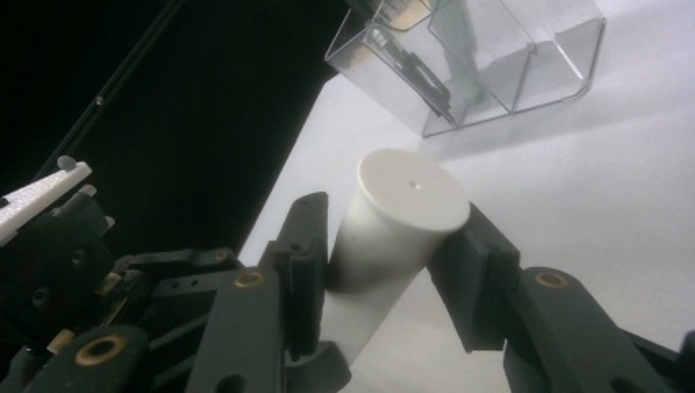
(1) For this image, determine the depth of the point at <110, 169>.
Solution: 1.081 meters
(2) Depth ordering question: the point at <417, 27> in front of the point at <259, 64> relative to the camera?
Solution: yes
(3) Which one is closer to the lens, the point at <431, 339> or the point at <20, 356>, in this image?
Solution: the point at <20, 356>
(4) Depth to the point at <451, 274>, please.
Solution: 0.080 meters
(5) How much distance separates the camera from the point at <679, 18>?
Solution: 0.169 meters
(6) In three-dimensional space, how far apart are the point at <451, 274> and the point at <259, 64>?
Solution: 1.389 meters
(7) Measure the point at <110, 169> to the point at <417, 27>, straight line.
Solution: 1.173 meters
